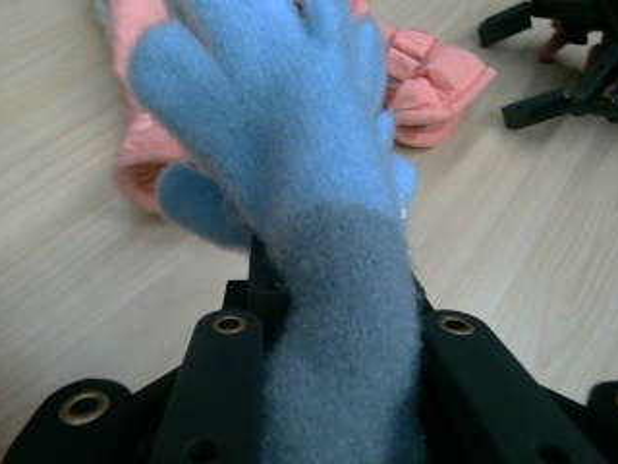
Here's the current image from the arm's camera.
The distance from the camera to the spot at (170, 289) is 22 cm.
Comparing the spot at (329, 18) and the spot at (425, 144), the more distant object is the spot at (425, 144).
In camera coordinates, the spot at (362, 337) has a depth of 7 cm.
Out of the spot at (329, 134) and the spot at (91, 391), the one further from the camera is the spot at (329, 134).
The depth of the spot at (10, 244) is 21 cm.
